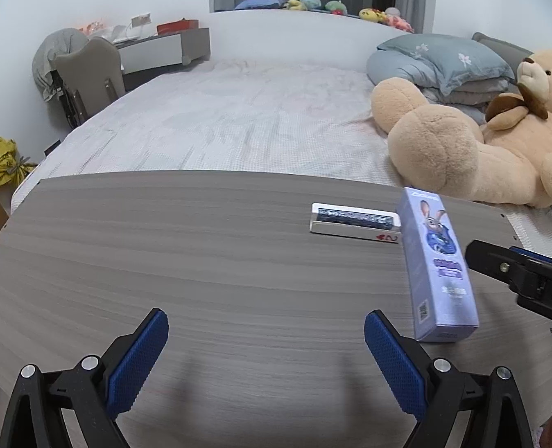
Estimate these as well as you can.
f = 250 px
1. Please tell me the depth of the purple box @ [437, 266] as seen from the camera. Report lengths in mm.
~163 millimeters
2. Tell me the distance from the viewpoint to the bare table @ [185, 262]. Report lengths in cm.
~19.8 centimeters
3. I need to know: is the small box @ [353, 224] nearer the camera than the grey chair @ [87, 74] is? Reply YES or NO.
YES
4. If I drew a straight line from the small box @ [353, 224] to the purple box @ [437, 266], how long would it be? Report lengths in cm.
~8.5 centimeters
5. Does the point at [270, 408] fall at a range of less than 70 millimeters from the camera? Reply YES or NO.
NO
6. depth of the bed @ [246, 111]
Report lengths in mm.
~684 millimeters
